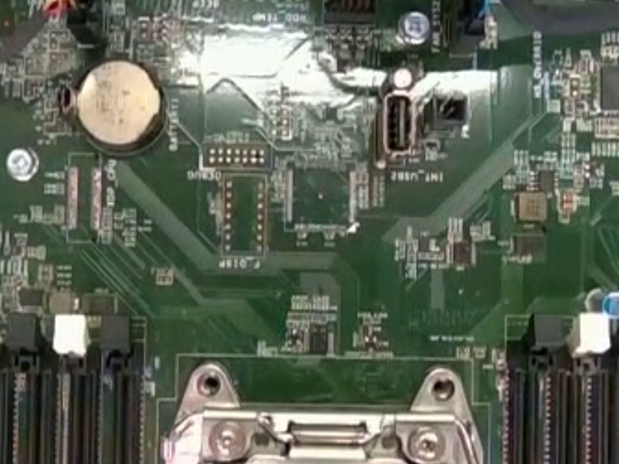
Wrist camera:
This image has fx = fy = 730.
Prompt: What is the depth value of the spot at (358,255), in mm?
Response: 178 millimeters

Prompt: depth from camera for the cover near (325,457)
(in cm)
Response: 17 centimeters

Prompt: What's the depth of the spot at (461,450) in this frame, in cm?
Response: 17 centimeters

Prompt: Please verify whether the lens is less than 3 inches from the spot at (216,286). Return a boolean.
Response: False

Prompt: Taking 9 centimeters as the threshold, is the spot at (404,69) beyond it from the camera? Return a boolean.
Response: True

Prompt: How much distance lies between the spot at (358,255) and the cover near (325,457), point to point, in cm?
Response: 5 centimeters

